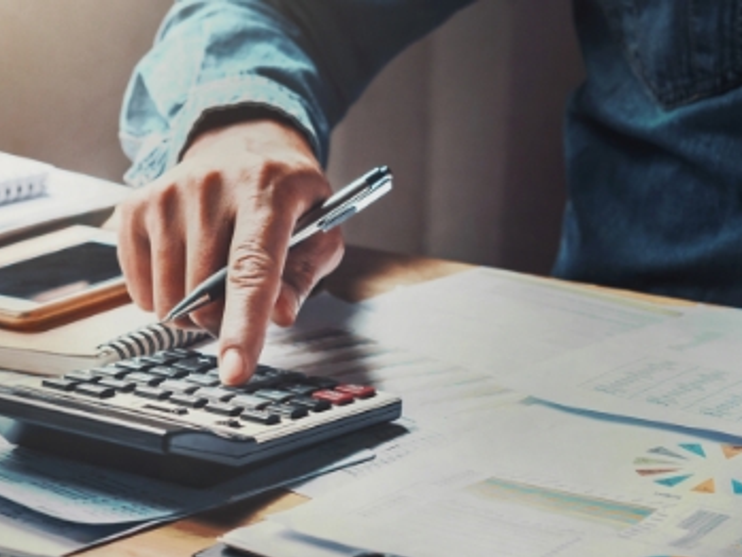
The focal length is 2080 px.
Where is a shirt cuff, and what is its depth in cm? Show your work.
Position in the image: (217, 100)
Opposite edges: (139, 145), (302, 100)
Apparent span = sqrt((302 - 139)^2 + (145 - 100)^2) = 169 px
Actual span: about 8.9 cm
Distance = focal length * actual span / apparent span = 2080 * 8.9 / 169 = 109.5 cm
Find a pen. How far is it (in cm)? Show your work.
Position in the image: (300, 230)
Opposite edges: (162, 319), (392, 173)
Apparent span = sqrt((392 - 162)^2 + (319 - 173)^2) = 272 px
Actual span: about 12.5 cm
Distance = focal length * actual span / apparent span = 2080 * 12.5 / 272 = 95.6 cm
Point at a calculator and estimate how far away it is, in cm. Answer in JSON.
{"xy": [169, 409], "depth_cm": 81.3}
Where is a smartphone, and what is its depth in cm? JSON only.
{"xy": [35, 288], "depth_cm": 100.1}
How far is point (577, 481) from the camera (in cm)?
78.0
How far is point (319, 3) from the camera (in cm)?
123.1
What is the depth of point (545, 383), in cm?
89.0
